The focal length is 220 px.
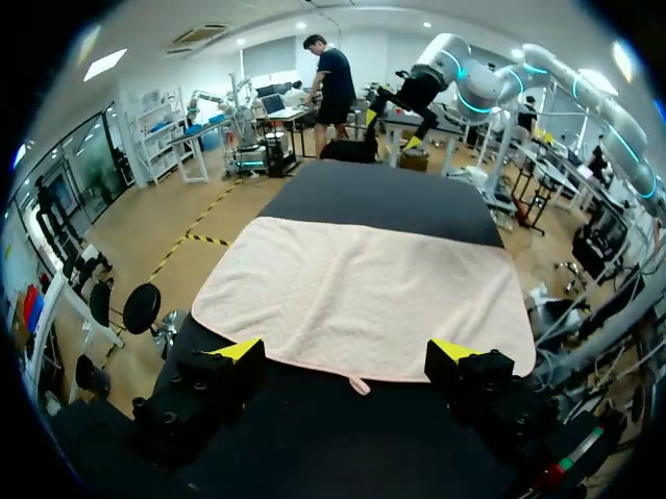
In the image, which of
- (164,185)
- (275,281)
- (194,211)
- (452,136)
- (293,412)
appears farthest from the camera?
(164,185)

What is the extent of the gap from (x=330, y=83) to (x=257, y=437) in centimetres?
221.9

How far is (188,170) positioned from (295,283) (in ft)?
10.904

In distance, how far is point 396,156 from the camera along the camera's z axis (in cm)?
176.9

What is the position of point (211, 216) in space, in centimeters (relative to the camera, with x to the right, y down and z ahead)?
(-111.9, -31.3, 179.5)

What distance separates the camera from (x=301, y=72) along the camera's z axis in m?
3.102

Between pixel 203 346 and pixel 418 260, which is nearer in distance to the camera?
pixel 203 346

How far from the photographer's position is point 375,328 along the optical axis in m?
0.338

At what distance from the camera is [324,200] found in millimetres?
605

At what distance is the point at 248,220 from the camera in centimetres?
172.5

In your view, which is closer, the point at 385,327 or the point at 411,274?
the point at 385,327

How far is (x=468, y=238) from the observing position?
487 mm

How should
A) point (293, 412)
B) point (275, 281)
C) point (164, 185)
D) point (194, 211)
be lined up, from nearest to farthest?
point (293, 412) → point (275, 281) → point (194, 211) → point (164, 185)

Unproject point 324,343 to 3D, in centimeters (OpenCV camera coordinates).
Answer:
(-1.4, 14.6, 32.2)

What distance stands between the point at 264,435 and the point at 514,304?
516mm

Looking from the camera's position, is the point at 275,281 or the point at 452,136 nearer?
the point at 275,281

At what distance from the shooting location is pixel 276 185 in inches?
82.06

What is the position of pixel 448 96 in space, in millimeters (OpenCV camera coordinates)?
(2096, -2894, 2957)

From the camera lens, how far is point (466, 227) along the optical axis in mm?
516

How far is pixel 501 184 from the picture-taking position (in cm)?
190.3

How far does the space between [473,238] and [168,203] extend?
285.3 cm

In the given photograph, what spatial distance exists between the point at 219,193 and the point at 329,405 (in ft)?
7.641

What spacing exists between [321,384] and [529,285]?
1770mm
